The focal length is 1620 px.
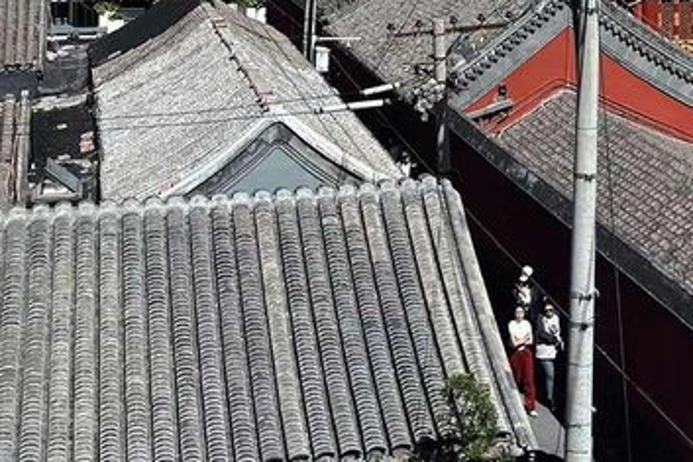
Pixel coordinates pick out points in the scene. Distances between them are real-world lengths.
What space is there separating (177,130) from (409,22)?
882 centimetres

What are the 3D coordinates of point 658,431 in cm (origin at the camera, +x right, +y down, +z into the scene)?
(241, 155, 1246)

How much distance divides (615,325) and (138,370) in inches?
229

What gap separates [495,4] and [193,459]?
49.2ft

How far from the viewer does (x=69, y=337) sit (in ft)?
28.3

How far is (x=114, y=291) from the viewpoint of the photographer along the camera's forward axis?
896 centimetres

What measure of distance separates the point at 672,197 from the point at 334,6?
14473 millimetres

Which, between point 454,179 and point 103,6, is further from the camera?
point 103,6

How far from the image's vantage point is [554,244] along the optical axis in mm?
14587

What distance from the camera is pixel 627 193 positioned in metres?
15.2

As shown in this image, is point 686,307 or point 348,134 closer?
point 686,307

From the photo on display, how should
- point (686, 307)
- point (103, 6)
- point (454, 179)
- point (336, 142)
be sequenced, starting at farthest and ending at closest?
point (103, 6), point (454, 179), point (336, 142), point (686, 307)

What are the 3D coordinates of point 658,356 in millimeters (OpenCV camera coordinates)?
(2398, 968, 12367)

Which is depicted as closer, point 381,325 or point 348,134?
point 381,325

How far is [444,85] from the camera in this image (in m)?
15.2

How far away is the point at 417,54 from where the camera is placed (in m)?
21.6

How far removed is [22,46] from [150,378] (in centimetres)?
1304

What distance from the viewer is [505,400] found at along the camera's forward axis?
8.06 meters

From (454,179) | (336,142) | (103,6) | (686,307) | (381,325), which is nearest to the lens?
(381,325)

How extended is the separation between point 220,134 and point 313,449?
6.77 meters

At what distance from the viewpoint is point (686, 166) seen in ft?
50.8

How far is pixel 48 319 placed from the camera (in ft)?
28.7

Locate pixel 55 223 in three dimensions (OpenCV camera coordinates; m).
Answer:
(-1.67, -0.05, 9.46)
